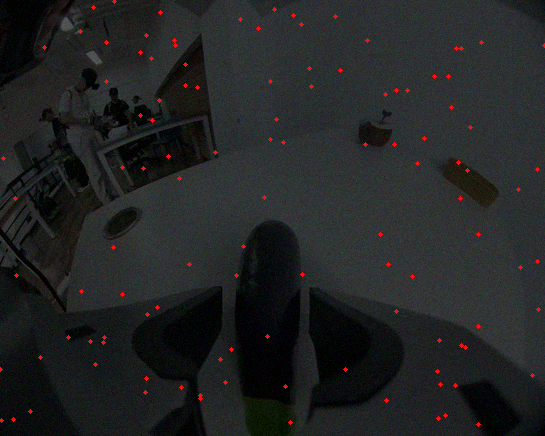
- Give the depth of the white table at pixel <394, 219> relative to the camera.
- 180 millimeters
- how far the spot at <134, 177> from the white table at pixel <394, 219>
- 3195 millimeters
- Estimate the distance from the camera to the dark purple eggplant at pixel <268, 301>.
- 92 millimeters
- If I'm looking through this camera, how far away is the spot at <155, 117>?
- 2606 millimeters
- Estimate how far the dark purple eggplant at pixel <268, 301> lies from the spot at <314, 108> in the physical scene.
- 781 millimeters
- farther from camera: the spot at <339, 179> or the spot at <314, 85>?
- The spot at <314, 85>
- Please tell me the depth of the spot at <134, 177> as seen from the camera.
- 2037 millimeters
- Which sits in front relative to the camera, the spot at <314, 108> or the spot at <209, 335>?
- The spot at <209, 335>
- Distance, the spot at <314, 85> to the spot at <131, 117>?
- 5042 millimeters
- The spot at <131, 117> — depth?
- 2794 millimeters
